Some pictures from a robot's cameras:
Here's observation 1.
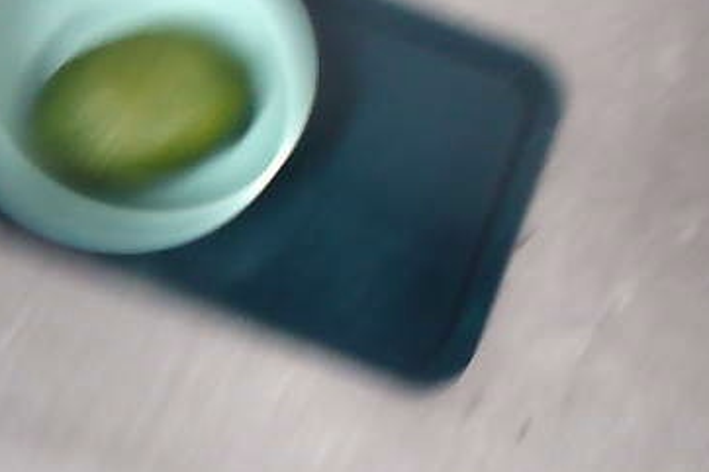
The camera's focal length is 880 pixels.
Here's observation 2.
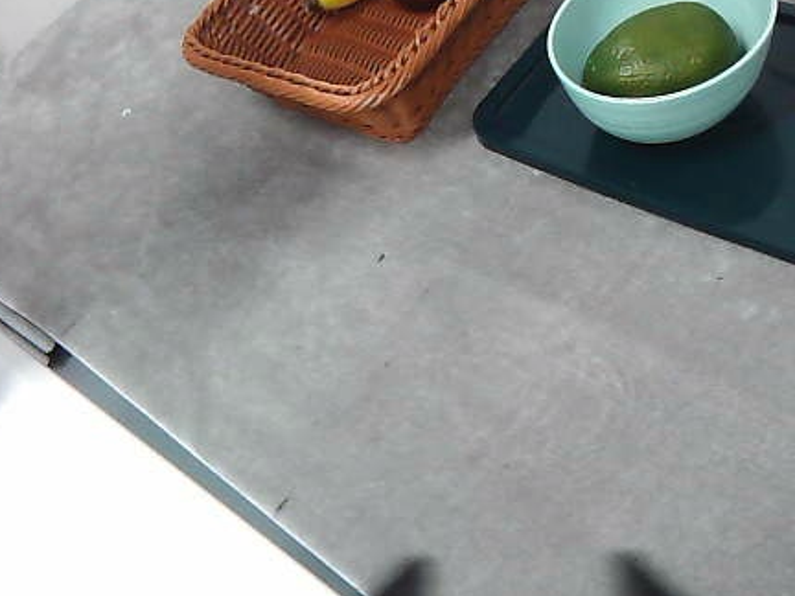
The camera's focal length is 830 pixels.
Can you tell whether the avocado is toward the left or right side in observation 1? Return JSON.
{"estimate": "left"}
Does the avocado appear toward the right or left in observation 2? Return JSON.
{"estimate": "right"}
